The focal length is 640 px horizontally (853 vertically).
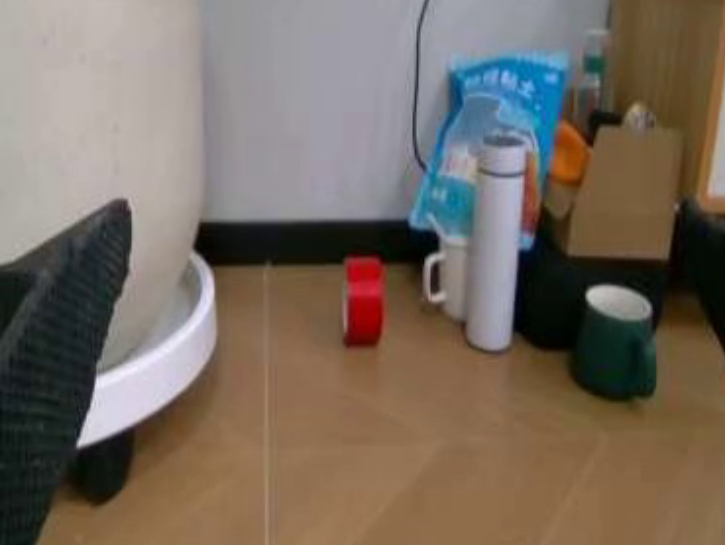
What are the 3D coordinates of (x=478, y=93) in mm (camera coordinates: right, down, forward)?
(184, -215, 1006)

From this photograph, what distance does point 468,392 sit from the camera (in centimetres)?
83.3

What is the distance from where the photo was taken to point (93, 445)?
62.0 centimetres

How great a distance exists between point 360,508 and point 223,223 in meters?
0.55

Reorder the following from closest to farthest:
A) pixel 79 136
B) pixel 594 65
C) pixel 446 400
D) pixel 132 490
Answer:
pixel 79 136 → pixel 132 490 → pixel 446 400 → pixel 594 65

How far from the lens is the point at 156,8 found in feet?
1.84

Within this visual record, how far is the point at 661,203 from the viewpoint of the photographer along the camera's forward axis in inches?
34.42

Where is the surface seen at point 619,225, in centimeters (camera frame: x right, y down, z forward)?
(35.0, -5.0, 87.6)

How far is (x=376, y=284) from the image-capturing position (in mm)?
881

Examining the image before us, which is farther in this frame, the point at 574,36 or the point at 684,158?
the point at 574,36

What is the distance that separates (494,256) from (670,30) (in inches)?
14.12

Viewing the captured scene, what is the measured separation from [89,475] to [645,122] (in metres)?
0.77

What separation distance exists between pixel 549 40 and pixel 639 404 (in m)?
0.50

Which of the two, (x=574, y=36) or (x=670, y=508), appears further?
(x=574, y=36)

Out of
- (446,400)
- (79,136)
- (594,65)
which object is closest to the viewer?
(79,136)

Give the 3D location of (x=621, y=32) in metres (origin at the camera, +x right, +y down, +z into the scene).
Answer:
(0.426, -0.296, 1.038)

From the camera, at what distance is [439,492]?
679 mm

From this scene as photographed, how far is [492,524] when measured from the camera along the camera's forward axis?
2.130 ft

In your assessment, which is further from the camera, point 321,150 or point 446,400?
point 321,150

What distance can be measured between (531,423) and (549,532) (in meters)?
0.15

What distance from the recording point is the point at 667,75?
91.5cm

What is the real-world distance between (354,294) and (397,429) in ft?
0.55

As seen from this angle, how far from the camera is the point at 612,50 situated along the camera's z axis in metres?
1.03
